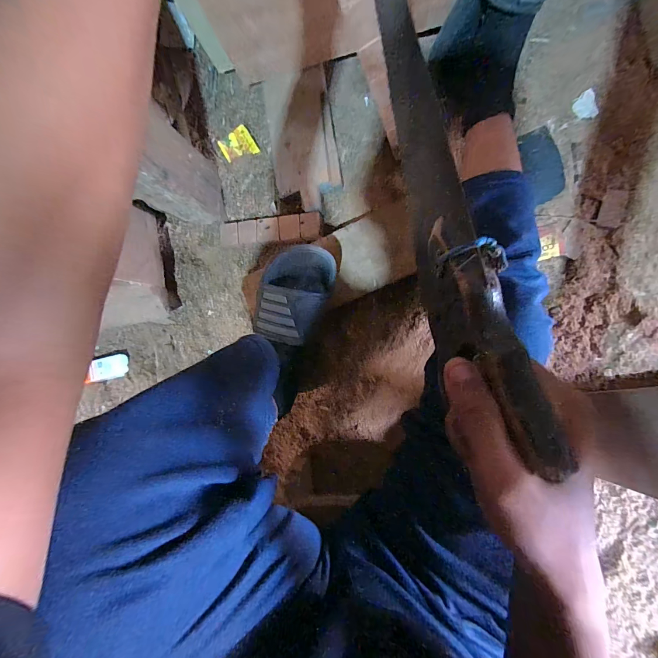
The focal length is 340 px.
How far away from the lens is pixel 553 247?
540 mm

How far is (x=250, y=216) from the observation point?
603 millimetres

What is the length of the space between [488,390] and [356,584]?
0.292 metres

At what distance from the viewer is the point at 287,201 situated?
576 millimetres

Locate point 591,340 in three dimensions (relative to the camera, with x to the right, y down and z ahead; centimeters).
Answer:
(42.0, 1.9, 53.7)

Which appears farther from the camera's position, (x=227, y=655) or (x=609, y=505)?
(x=609, y=505)

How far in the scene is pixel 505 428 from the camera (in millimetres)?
156

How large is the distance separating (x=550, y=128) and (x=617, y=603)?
29.65 inches

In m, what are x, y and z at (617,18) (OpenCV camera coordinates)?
(0.422, -0.452, 0.490)

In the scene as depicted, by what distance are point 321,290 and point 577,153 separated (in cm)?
46.7

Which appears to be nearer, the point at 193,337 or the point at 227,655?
the point at 227,655

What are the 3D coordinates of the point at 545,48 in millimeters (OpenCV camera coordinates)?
(335, -433, 519)

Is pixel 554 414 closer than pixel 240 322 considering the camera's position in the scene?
Yes

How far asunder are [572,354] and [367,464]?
1.273 feet

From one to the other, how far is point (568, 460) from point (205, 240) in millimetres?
639

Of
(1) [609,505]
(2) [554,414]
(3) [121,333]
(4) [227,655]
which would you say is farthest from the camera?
(3) [121,333]

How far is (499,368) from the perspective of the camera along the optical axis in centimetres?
16.5

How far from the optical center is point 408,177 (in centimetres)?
57.5

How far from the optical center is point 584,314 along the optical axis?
538mm

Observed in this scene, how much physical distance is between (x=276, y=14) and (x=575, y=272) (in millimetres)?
589

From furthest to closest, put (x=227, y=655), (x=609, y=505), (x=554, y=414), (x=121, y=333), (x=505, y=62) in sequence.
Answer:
(x=121, y=333) → (x=609, y=505) → (x=505, y=62) → (x=227, y=655) → (x=554, y=414)

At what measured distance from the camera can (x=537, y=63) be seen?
0.527 m

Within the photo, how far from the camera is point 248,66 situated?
52.6cm
